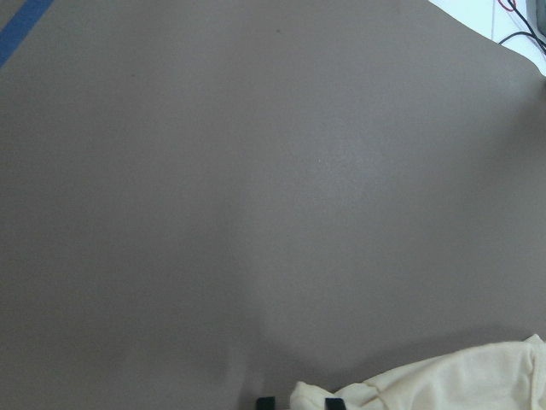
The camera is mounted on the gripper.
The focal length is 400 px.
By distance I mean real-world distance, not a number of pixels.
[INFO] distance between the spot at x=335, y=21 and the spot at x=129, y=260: 21.8 cm.
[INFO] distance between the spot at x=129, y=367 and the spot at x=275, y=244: 9.0 cm.
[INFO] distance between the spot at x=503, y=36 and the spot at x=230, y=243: 56.6 cm.
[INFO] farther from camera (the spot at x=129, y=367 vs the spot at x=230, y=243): The spot at x=230, y=243.
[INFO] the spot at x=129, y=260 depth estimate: 18.3 cm.
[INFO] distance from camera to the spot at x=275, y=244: 21.3 cm.
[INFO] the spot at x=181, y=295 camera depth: 18.6 cm.
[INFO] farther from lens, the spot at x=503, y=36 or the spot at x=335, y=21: The spot at x=503, y=36.
